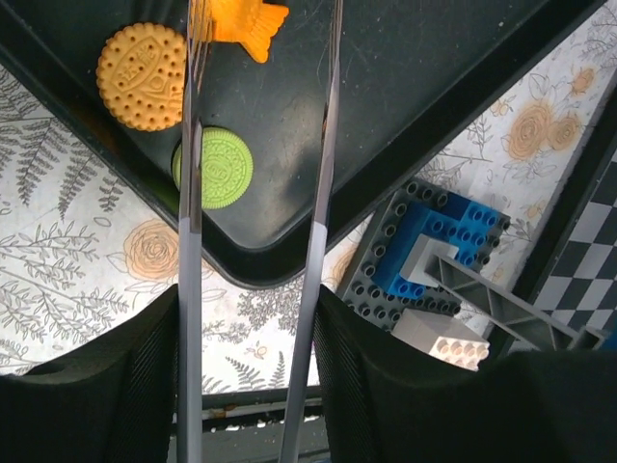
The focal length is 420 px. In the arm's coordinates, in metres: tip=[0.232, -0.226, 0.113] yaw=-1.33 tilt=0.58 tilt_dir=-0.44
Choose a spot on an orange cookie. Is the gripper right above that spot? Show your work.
Orange cookie: at (142, 62)
Where the gripper would land: (183, 198)
Offset right in the picture ≈ -0.018 m
Offset up in the picture ≈ 0.072 m
Picture right, in the arm's axes = (cos(yaw), sin(yaw)) = (cos(-1.33), sin(-1.33)) = (0.238, -0.971)
Picture up, in the arm's axes = (-sin(yaw), cos(yaw)) = (0.971, 0.238)
Move = offset right * picture right + offset up * picture up = -0.018 * (0.238, -0.971) + 0.072 * (0.971, 0.238) = (0.066, 0.035) m
Target = tip + move = (0.232, -0.226) + (0.066, 0.035) = (0.298, -0.191) m
Distance to move = sqrt(0.066^2 + 0.035^2) = 0.075 m
Lined up (within 0.02 m)? 0.075 >= 0.02, so no
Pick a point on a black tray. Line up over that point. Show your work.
Black tray: at (437, 53)
Where the gripper would land: (183, 198)
Offset right in the picture ≈ 0.164 m
Offset up in the picture ≈ 0.075 m
Picture right, in the arm's axes = (cos(yaw), sin(yaw)) = (cos(-1.33), sin(-1.33)) = (0.238, -0.971)
Picture up, in the arm's axes = (-sin(yaw), cos(yaw)) = (0.971, 0.238)
Move = offset right * picture right + offset up * picture up = 0.164 * (0.238, -0.971) + 0.075 * (0.971, 0.238) = (0.112, -0.141) m
Target = tip + move = (0.232, -0.226) + (0.112, -0.141) = (0.344, -0.367) m
Distance to move = sqrt(0.112^2 + (-0.141)^2) = 0.180 m
Lined up already (within 0.02 m)? 0.180 >= 0.02, so no
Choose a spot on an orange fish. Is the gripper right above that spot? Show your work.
Orange fish: at (247, 19)
Where the gripper would land: (183, 198)
Offset right in the picture ≈ 0.032 m
Offset up in the picture ≈ 0.090 m
Picture right, in the arm's axes = (cos(yaw), sin(yaw)) = (cos(-1.33), sin(-1.33)) = (0.238, -0.971)
Picture up, in the arm's axes = (-sin(yaw), cos(yaw)) = (0.971, 0.238)
Move = offset right * picture right + offset up * picture up = 0.032 * (0.238, -0.971) + 0.090 * (0.971, 0.238) = (0.095, -0.010) m
Target = tip + move = (0.232, -0.226) + (0.095, -0.010) = (0.327, -0.236) m
Distance to move = sqrt(0.095^2 + (-0.010)^2) = 0.096 m
Lined up (within 0.02 m)? 0.096 >= 0.02, so no
